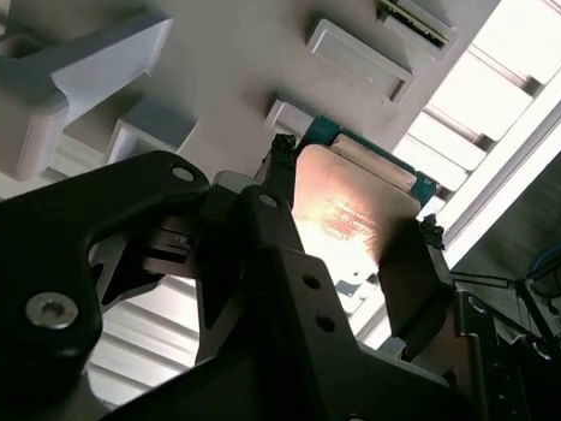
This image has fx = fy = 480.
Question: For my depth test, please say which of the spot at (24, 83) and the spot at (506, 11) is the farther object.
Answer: the spot at (506, 11)

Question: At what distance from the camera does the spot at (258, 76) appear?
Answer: 0.269 m

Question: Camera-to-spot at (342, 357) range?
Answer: 0.072 m

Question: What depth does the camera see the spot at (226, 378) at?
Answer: 0.070 m

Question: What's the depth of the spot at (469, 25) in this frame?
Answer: 0.245 m

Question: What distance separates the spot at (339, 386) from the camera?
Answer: 0.066 m

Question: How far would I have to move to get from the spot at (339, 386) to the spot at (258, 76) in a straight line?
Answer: 0.227 m

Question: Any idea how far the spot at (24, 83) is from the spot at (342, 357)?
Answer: 0.124 m

